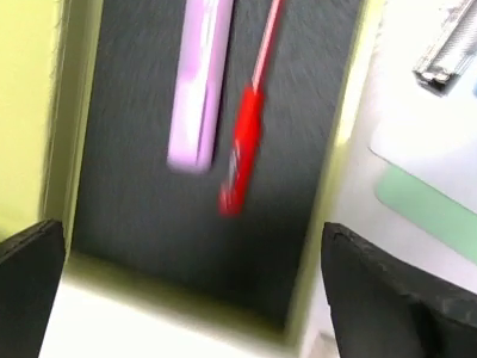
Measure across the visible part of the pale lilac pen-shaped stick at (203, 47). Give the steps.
Real span ≈ 2.3 cm
Endpoints: (181, 45), (227, 51)
Span in pixels = √((227 - 181)² + (51 - 45)²) = 46 px
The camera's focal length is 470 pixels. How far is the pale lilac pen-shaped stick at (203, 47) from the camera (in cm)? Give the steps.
Distance from the camera = focal length · real span / span in pixels = 470 · 2.3 / 46 = 23.5 cm
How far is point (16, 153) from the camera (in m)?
0.318
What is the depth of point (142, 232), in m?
0.268
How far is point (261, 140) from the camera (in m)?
0.237
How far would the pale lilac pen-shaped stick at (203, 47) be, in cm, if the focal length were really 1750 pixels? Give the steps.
Distance from the camera = focal length · real span / span in pixels = 1750 · 2.3 / 46 = 87.5 cm
